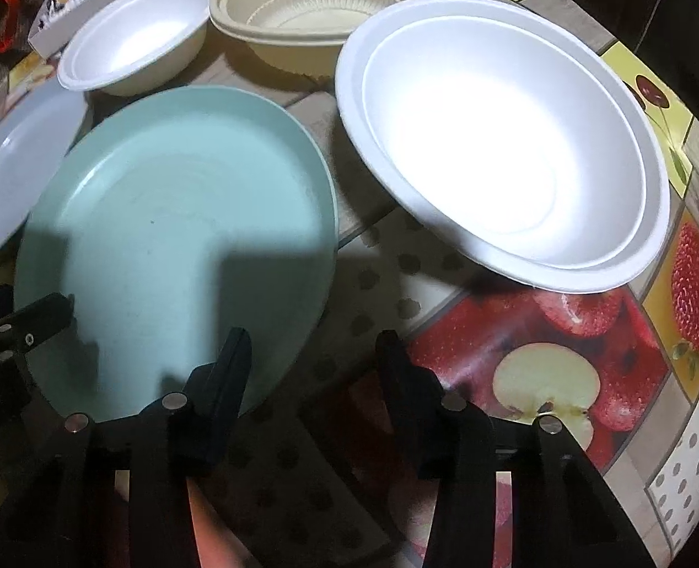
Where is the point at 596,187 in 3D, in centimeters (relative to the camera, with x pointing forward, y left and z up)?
(13.2, -12.5, 4.4)

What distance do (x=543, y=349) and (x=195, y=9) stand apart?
0.304 meters

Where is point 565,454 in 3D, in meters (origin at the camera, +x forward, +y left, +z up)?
(0.060, -0.051, -0.040)

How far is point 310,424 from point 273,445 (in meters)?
0.018

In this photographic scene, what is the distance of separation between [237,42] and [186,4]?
0.197 feet

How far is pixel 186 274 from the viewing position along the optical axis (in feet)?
0.461

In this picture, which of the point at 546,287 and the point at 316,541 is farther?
the point at 316,541

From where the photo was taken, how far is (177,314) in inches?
5.35

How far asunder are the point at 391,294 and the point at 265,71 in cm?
15.7

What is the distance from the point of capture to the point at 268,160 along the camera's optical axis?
0.493ft

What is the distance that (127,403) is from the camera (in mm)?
122

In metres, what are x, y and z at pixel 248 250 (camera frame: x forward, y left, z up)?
(0.142, 0.043, 0.014)

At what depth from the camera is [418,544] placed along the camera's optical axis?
11.0 cm

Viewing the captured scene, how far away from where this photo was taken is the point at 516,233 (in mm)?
144

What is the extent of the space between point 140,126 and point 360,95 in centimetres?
13.5

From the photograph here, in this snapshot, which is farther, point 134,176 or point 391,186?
point 134,176

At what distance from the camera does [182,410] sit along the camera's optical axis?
7.0 cm

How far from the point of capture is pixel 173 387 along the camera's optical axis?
0.126m

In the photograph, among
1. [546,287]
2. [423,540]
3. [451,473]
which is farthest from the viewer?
[423,540]

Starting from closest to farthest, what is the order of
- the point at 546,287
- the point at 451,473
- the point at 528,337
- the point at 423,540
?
the point at 451,473, the point at 546,287, the point at 423,540, the point at 528,337

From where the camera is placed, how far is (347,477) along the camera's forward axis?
0.121 metres

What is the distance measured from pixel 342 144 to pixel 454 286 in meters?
0.089

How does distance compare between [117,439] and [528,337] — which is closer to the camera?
[117,439]
